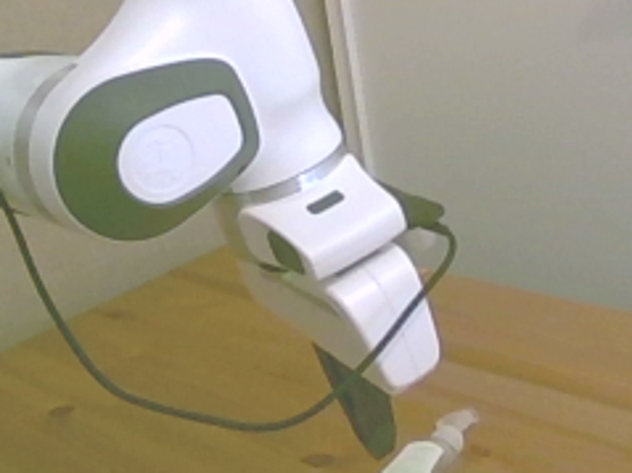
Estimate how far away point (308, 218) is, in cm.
57.2
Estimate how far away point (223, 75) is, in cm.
53.5
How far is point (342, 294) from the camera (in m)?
0.56
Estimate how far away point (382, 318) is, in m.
0.56
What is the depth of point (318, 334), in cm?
63.9
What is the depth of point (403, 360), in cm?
56.9
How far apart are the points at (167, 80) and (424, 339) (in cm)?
19.9
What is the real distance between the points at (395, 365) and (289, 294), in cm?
11.3
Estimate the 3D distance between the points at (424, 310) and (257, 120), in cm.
13.9
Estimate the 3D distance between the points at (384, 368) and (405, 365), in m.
0.01
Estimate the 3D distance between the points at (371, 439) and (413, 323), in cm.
14.5
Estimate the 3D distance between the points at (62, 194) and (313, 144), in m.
0.14
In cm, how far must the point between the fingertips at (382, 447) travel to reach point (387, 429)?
2.1
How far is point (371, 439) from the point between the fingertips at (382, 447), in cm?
2.2
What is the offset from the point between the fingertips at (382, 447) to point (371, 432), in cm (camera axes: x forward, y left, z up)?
-2.1, 0.6, 1.7
